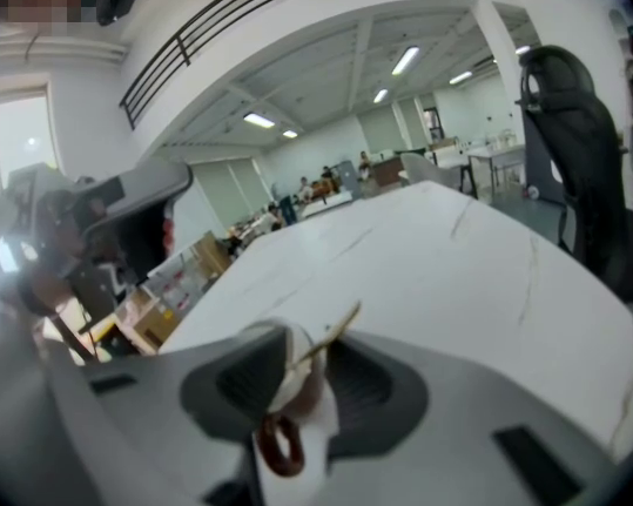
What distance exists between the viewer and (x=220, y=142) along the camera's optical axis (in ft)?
12.977

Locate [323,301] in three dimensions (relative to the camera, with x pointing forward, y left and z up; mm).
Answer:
(271, -11, -75)

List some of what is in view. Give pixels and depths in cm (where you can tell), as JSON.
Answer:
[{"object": "white marble-look table", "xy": [453, 263], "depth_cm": 22.0}, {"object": "brown loop handle", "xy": [266, 445]}]

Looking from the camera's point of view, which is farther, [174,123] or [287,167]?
[287,167]

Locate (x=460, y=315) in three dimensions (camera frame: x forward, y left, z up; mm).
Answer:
(159, -157, -69)

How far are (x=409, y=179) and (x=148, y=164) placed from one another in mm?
1557

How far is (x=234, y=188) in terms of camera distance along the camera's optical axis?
4815 mm

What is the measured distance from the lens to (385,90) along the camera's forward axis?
3.625 meters

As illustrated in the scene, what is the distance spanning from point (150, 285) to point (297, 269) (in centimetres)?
279.5

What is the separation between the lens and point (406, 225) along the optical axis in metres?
0.354

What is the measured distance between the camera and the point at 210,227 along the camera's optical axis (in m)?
3.502

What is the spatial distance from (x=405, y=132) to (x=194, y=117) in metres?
6.704

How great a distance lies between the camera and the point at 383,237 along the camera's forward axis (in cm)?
35.5

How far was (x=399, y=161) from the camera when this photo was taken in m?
3.807

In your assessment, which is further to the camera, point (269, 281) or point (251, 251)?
point (251, 251)

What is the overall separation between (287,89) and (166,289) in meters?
4.062

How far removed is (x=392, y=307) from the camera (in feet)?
0.694

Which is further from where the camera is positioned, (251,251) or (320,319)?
(251,251)
